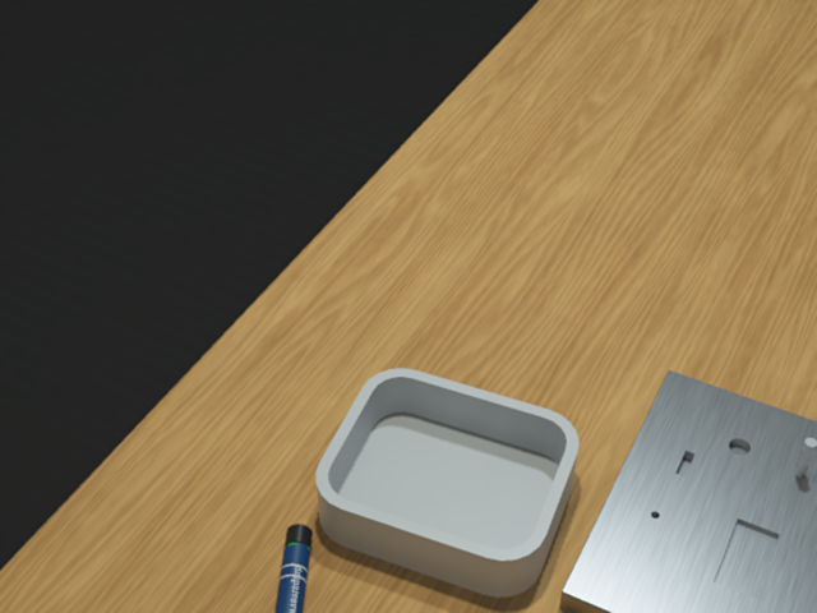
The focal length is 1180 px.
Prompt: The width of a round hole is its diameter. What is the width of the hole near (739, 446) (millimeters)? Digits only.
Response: 12

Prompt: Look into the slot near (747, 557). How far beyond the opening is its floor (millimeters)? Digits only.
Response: 3

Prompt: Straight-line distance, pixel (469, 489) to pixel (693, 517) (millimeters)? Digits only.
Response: 123

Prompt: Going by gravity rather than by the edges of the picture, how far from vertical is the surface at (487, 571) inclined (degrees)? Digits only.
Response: 0

